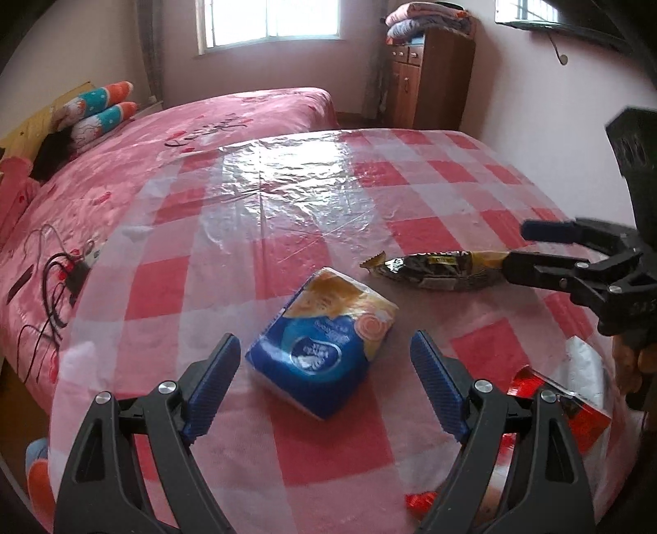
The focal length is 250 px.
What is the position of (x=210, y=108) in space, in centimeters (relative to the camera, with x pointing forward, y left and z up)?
(100.0, 58.3, 81.8)

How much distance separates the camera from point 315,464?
0.095m

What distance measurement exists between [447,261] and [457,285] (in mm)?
18

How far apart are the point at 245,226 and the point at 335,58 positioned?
8.002ft

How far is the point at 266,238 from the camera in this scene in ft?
0.647

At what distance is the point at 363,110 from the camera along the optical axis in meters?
2.106

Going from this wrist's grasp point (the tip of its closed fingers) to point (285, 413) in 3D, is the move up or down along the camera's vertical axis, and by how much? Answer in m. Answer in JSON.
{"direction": "down", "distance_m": 0.039}

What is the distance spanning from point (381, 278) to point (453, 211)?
4.84 inches

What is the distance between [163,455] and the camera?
0.040m

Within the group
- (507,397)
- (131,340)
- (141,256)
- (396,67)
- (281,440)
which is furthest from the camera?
(396,67)

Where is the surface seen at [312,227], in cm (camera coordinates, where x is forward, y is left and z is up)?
(20.6, 1.0, 3.3)

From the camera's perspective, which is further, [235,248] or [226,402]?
[235,248]

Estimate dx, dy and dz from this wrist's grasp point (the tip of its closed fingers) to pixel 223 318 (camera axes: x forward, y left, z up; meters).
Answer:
(0.019, 0.065, 0.003)

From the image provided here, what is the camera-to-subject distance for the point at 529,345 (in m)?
0.130

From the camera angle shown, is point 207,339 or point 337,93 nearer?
point 207,339

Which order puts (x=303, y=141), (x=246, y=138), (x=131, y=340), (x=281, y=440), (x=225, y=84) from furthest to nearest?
(x=225, y=84) > (x=246, y=138) > (x=303, y=141) > (x=131, y=340) > (x=281, y=440)

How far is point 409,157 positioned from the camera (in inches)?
11.87

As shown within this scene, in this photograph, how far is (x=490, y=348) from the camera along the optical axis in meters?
0.132

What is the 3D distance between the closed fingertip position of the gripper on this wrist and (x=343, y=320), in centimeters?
1.3

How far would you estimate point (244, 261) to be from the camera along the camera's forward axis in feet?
0.596

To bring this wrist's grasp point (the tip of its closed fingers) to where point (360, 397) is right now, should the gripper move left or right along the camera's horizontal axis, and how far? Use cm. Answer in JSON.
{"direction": "right", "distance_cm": 1.9}

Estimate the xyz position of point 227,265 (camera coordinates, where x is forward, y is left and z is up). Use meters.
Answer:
(0.178, 0.073, 0.002)

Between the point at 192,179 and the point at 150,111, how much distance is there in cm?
245.8

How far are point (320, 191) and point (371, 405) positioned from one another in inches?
7.74

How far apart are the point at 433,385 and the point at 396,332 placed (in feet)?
0.196

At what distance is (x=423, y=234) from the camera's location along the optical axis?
0.660ft

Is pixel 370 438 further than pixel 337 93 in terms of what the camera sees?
No
